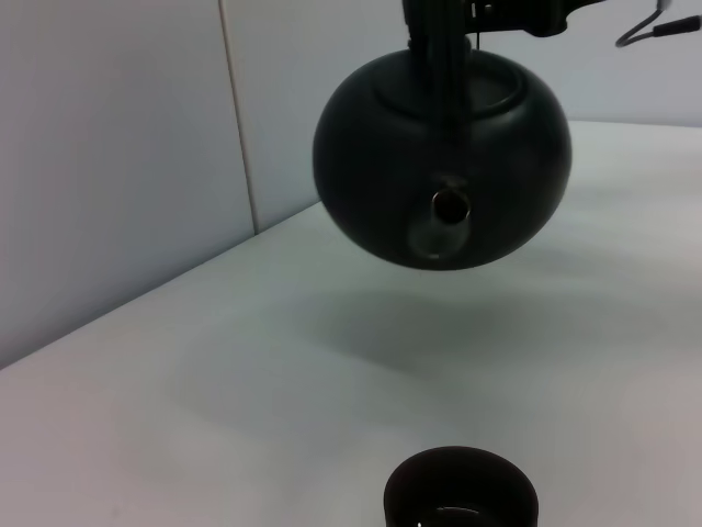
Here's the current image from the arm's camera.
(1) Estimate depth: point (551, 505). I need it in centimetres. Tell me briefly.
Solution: The distance from the camera to point (551, 505) is 25.5 centimetres.
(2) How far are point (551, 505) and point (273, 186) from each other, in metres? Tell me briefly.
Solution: The segment joining point (551, 505) and point (273, 186) has a length of 0.362 metres.
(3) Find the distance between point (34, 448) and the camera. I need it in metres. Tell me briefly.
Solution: Measured from the camera, point (34, 448) is 0.320 metres away.
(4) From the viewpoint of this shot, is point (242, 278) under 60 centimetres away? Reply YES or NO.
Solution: YES
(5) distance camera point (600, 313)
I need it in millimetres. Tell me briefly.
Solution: Point (600, 313) lies at roughly 377 millimetres from the camera.
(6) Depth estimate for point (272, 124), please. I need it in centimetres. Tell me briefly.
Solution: The distance between the lens and point (272, 124) is 53.5 centimetres.
